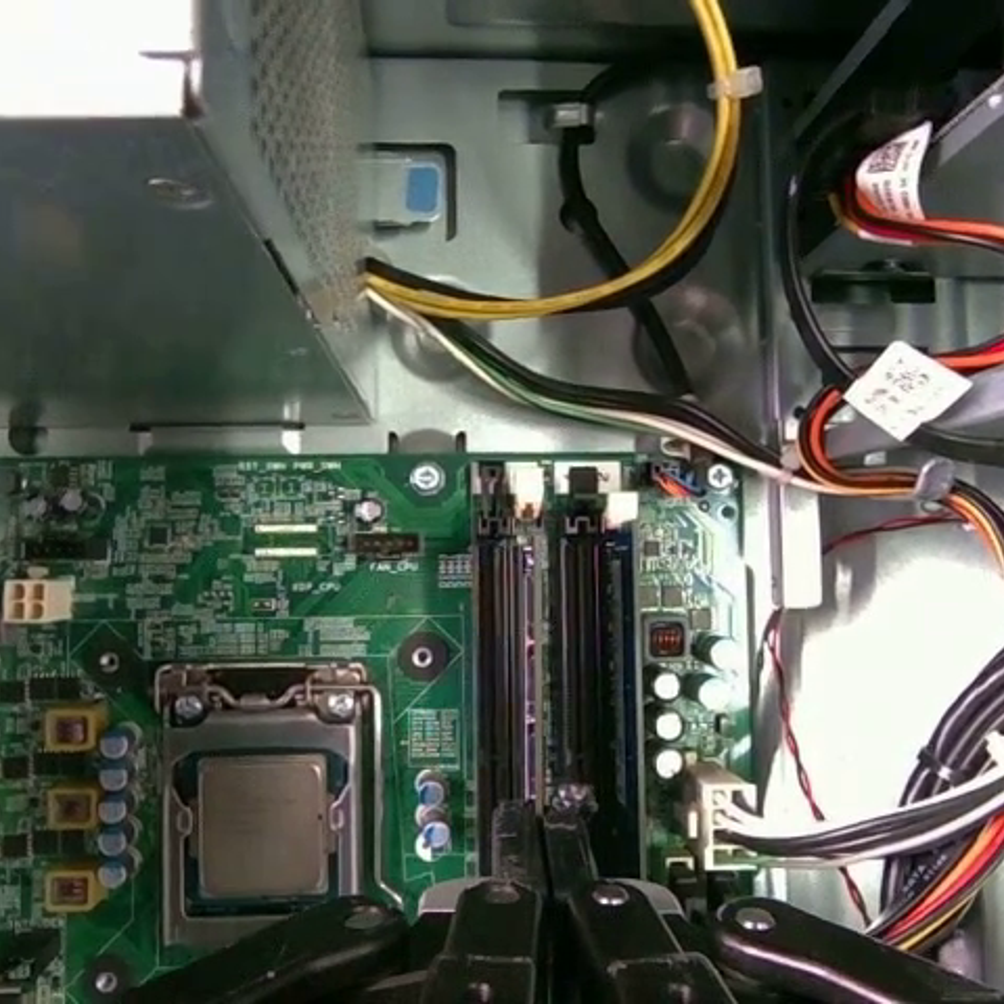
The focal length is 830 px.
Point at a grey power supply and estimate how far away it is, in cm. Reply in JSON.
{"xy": [32, 275], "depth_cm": 9.7}
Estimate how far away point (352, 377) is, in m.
0.163
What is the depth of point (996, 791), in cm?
15.1
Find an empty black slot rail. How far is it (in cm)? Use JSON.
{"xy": [500, 670], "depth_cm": 20.0}
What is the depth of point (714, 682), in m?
0.197
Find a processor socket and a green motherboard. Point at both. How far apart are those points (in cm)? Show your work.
Processor socket: pixel (264, 804), depth ~ 19.3 cm
Green motherboard: pixel (262, 549), depth ~ 20.1 cm
Gap across the image ~ 5.9 cm
Depth gap = 20.1 - 19.3 = 0.8 cm
Straight-line distance = sqrt(gap across the image**2 + depth gap**2) = sqrt(5.9**2 + 0.8**2) = 6.0 cm
